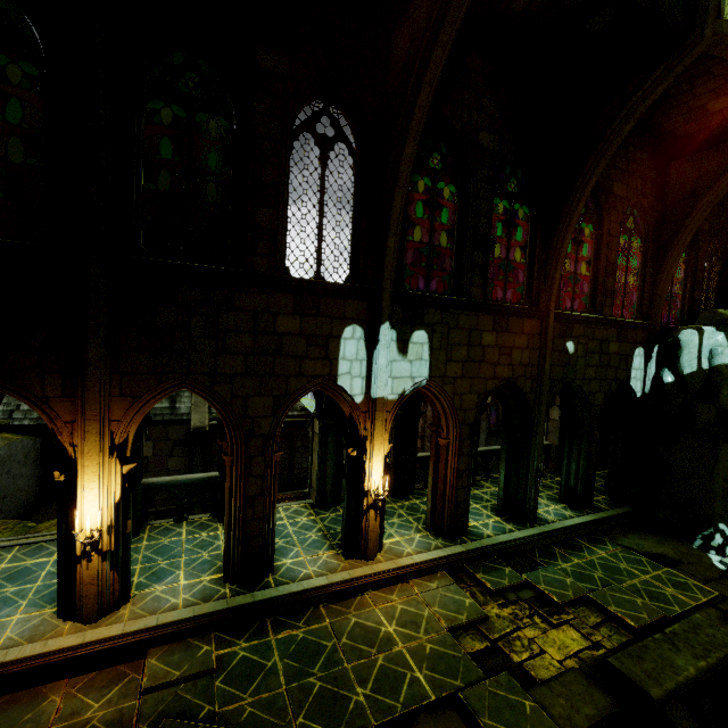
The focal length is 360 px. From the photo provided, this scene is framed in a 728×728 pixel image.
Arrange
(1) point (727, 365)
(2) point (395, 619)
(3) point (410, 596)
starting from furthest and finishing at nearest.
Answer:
(1) point (727, 365) > (3) point (410, 596) > (2) point (395, 619)

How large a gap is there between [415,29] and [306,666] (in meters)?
12.8

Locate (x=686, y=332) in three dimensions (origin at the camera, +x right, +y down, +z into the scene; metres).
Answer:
(11.84, -1.15, 13.36)

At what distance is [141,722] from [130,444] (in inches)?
176

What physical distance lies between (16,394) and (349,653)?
7718 mm

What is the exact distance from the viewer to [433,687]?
20.9ft

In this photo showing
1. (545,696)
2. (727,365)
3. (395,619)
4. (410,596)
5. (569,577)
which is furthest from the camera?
(727,365)

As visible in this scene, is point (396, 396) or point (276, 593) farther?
point (396, 396)

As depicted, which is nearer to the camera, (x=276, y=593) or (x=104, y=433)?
(x=104, y=433)

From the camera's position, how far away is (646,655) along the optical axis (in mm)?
7039

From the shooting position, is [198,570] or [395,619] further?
[198,570]

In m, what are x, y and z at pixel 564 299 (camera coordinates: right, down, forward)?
(17.89, -5.73, 32.44)

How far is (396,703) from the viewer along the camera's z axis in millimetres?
6031

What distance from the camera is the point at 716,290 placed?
54.4 ft

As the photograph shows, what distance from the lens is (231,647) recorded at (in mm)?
6938

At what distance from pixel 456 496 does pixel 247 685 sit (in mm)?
6750

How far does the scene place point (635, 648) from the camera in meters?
7.19

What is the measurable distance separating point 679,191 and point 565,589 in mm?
14383

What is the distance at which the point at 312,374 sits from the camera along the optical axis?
8609mm

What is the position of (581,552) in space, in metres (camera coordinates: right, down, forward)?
(6.61, 5.71, 11.04)

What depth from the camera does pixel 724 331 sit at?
13258mm

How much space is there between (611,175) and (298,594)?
15.8 meters

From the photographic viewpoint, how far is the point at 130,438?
24.2 ft
